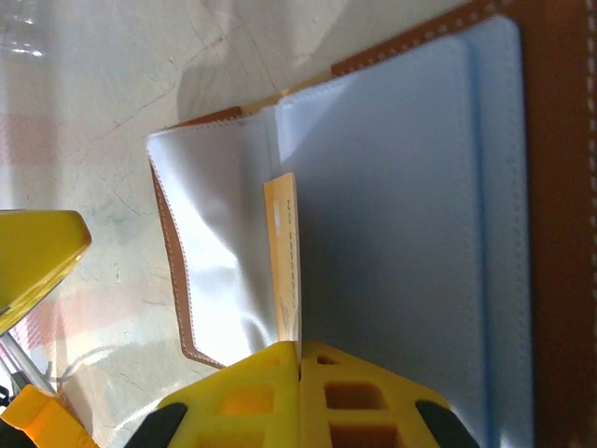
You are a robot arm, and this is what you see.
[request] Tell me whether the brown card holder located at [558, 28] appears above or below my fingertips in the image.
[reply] The brown card holder located at [558, 28] appears above the fingertips in the image.
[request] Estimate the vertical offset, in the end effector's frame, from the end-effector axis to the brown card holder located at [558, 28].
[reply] Go 76 millimeters up.
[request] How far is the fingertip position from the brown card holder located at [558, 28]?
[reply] I estimate 91 millimeters.
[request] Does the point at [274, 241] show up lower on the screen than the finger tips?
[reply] No.
